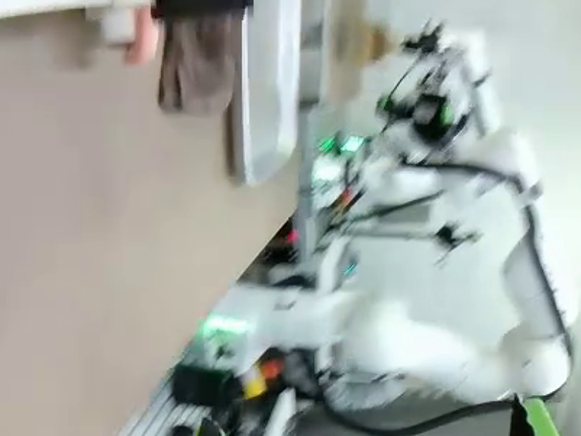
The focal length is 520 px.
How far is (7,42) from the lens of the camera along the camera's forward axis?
288mm

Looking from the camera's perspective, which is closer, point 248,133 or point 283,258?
point 248,133

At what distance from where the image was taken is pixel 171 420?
2.876 ft

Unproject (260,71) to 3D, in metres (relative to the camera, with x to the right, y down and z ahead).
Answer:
(-0.052, -0.230, 0.806)

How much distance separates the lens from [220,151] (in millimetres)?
679

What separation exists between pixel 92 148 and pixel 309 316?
26.53 inches

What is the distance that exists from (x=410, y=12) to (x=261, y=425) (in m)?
3.122

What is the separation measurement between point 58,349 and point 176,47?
307 millimetres

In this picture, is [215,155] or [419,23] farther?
[419,23]

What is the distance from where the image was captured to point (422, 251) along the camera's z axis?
3.793m

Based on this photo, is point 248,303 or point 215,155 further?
point 248,303

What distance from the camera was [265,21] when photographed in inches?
31.56

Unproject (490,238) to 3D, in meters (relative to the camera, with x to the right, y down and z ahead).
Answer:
(1.450, 0.127, 3.614)

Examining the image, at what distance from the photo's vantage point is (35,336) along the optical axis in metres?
0.332

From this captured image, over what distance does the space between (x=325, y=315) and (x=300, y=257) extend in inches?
50.59

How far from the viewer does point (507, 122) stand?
3.491 metres

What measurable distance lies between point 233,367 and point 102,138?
0.704 metres

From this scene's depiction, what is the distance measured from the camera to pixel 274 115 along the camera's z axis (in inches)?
35.42

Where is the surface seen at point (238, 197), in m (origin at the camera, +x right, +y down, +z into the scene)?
(-0.076, -0.030, 0.756)

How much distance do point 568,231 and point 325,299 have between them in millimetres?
3279

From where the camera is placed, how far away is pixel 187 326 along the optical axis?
1.971 feet

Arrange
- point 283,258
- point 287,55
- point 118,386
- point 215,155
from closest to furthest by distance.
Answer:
point 118,386, point 215,155, point 287,55, point 283,258

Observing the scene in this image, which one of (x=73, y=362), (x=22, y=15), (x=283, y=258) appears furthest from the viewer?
(x=283, y=258)
